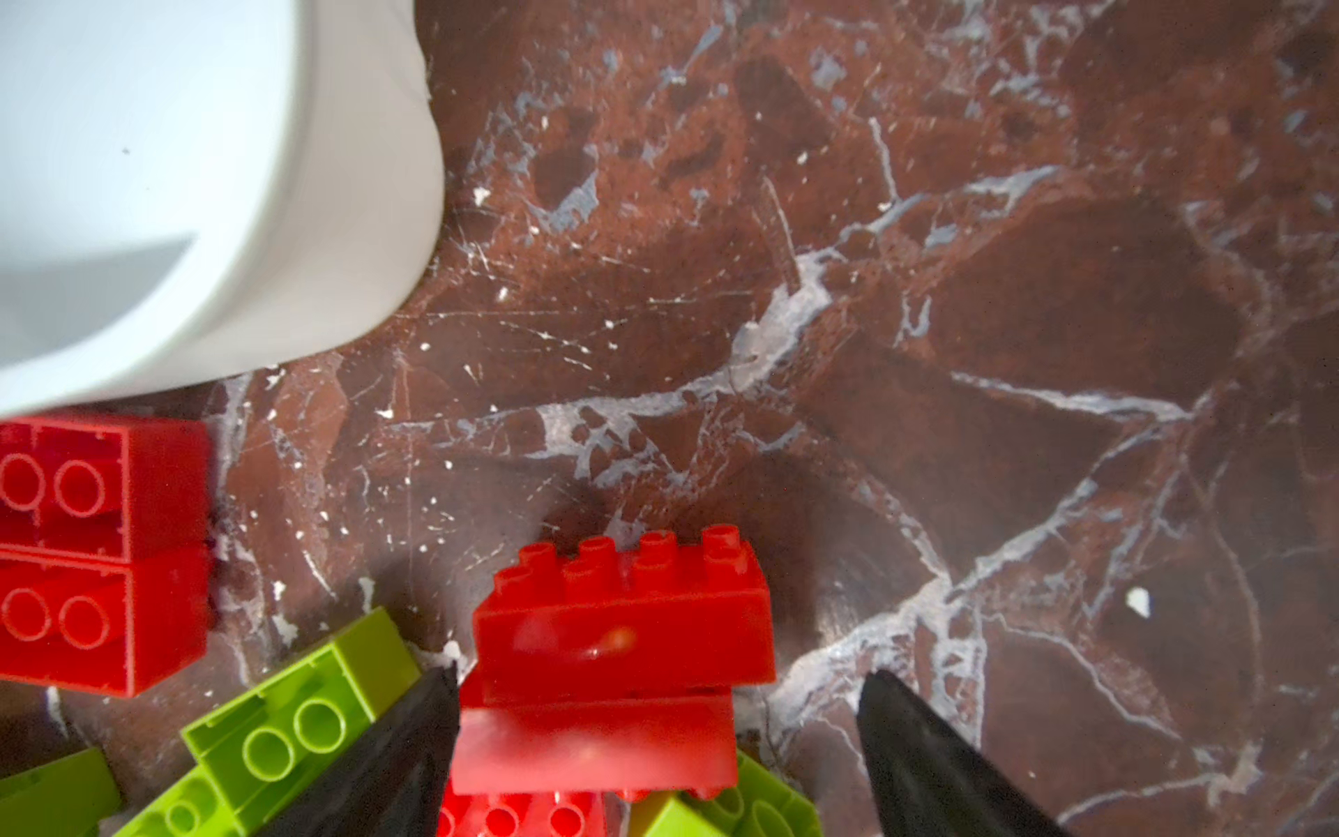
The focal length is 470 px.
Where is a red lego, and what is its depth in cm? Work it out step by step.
Position in the image: (607, 623)
Endpoints: (473, 630), (769, 601)
Size in pixels = sqrt((769 - 473)^2 + (630 - 601)^2) = 297 px
Real size: about 6.3 cm
Distance from the camera = focal length * real size / size in pixels = 470 * 6.3 / 297 = 10.0 cm
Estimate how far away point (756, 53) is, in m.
0.12
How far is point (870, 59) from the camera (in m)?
0.12
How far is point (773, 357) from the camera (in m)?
0.12
